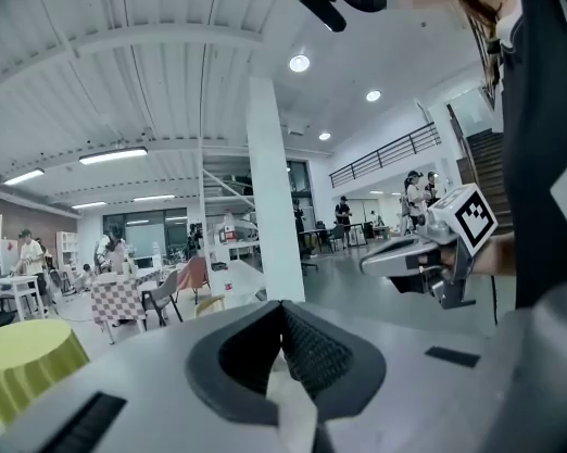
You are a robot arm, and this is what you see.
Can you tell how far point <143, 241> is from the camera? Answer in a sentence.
Point <143, 241> appears at a camera distance of 410.0 centimetres.
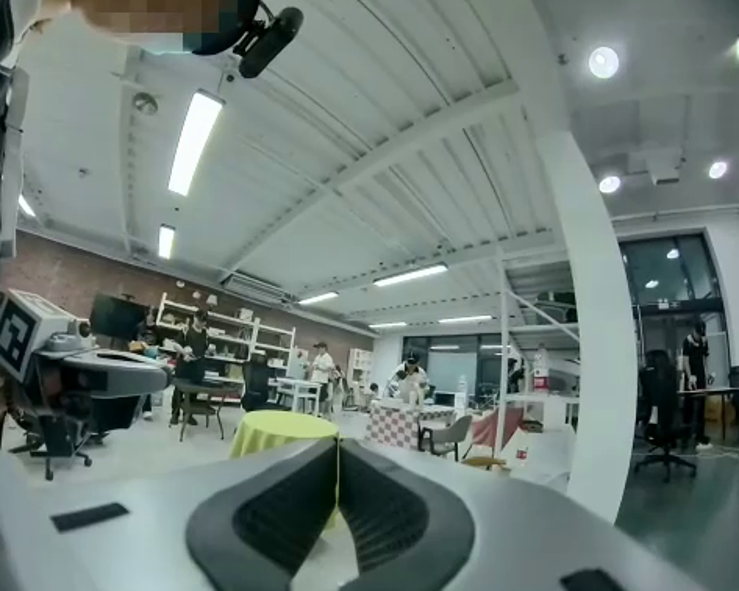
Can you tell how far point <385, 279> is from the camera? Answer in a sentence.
Point <385, 279> appears at a camera distance of 364.1 centimetres.
